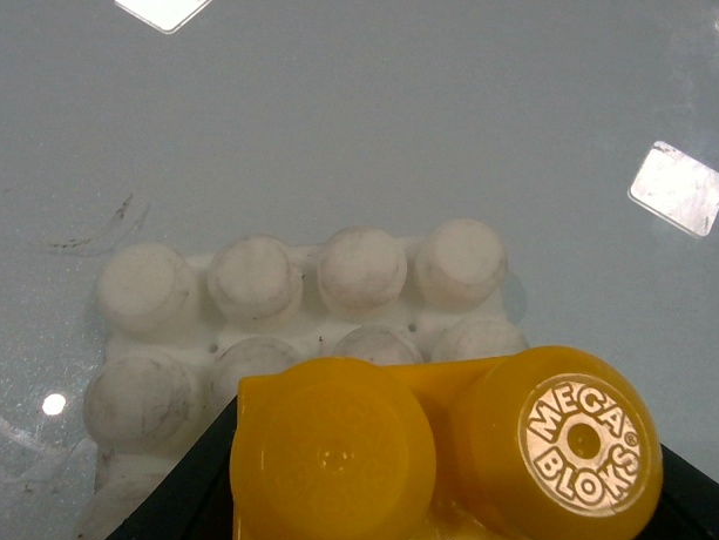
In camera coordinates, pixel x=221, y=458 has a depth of 3 inches.
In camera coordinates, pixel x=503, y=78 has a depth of 8 inches.
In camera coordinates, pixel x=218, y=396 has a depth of 4 inches.
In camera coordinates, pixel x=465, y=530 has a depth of 3 inches.
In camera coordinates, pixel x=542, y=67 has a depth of 9 inches.
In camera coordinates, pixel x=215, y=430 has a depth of 3 inches.
